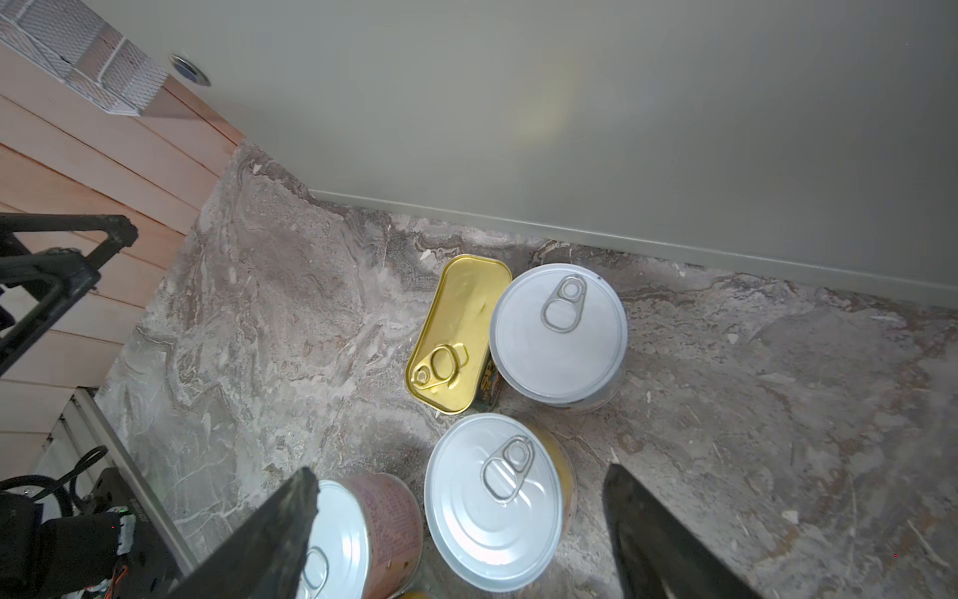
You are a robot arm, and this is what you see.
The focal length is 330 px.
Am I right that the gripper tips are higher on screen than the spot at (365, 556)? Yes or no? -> yes
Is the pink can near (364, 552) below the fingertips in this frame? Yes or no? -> yes
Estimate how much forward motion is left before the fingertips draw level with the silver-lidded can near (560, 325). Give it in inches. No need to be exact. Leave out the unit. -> 4
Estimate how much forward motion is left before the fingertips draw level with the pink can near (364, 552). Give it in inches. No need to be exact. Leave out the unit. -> 2
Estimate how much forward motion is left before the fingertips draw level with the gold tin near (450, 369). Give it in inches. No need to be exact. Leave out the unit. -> 5
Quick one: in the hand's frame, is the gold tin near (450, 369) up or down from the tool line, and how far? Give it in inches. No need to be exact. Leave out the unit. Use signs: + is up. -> -2
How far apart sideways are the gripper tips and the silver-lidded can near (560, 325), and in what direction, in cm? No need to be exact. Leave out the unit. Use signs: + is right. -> 6
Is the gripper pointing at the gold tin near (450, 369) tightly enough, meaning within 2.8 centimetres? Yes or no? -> no
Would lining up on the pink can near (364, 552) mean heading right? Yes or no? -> no
